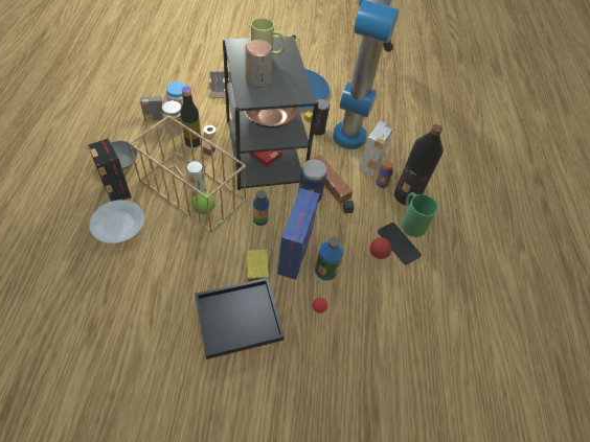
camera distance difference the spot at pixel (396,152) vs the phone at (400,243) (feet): 0.8
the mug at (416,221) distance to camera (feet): 4.6
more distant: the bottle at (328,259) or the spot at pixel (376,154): spot at pixel (376,154)
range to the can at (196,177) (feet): 4.5
